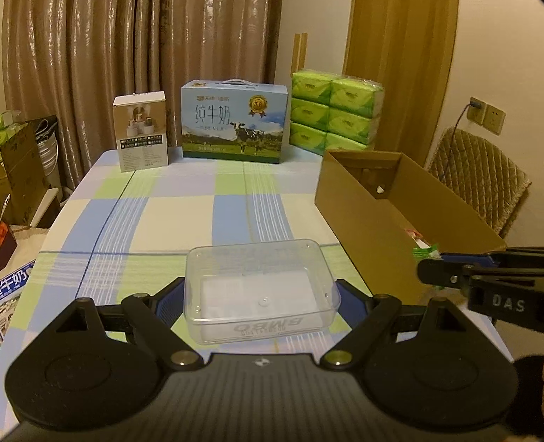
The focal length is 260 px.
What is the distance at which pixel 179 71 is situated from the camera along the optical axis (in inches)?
49.69

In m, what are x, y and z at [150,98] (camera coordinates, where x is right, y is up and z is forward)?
(-0.296, 0.304, 0.549)

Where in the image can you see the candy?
(426, 250)

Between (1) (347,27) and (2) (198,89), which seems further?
(1) (347,27)

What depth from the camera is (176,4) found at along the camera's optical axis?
100.3cm

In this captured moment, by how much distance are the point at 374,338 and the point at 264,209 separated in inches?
18.92

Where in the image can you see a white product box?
(142, 136)

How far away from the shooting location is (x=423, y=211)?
0.512 m

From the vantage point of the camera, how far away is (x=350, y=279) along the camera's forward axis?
41.3 centimetres

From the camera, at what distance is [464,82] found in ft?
2.362

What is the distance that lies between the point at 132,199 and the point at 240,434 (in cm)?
57.4

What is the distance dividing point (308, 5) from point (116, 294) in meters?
1.224

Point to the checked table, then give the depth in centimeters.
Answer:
[198, 210], 51.9 centimeters

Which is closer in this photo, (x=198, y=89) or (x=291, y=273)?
(x=291, y=273)

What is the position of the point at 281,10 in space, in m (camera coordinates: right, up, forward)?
(0.067, 1.180, 1.128)

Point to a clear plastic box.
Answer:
[260,289]

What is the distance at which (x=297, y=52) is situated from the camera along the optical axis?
100.2 centimetres

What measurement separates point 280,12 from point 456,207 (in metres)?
1.447

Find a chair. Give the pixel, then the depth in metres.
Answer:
[477,178], 0.710 metres

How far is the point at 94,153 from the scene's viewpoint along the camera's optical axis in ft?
4.494

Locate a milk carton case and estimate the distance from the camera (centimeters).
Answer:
(234,122), 64.3 centimeters

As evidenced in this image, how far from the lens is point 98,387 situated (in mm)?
41

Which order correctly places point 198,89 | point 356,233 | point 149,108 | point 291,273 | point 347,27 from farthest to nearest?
point 347,27
point 198,89
point 149,108
point 356,233
point 291,273
